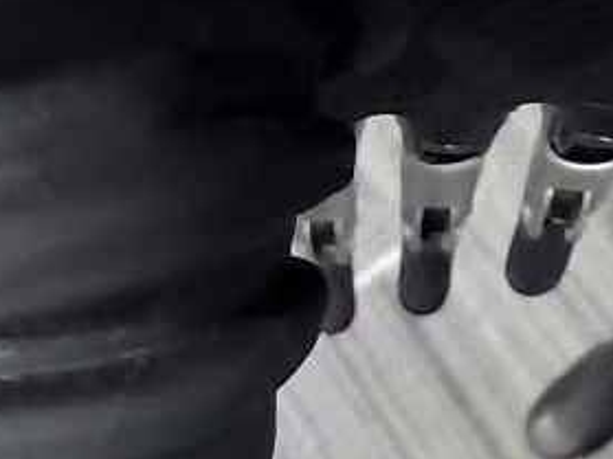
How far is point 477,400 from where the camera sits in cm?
58.6

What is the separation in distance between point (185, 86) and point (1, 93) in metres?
0.01

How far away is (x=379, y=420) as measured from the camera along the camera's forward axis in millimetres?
613

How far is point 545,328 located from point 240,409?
0.57 metres

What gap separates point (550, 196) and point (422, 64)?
96 mm

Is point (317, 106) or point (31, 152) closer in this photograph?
point (31, 152)

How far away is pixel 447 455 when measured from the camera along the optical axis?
583 mm

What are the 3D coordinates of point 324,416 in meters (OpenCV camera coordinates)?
(0.017, 0.184, 0.634)

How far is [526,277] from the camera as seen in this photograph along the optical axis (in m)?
0.21

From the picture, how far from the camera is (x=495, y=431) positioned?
574mm

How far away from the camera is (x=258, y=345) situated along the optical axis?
59 millimetres

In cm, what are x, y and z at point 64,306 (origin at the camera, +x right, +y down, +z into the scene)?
(-1.8, 0.6, 5.0)

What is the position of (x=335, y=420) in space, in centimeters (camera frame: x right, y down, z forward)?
(2.8, 18.7, 62.9)

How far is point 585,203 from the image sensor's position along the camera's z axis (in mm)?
169

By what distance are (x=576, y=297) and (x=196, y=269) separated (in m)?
0.58

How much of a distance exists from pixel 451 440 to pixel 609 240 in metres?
0.23

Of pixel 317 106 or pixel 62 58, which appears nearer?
pixel 62 58

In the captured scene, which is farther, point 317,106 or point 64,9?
point 317,106

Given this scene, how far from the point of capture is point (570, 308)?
578 mm

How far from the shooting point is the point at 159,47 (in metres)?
0.05
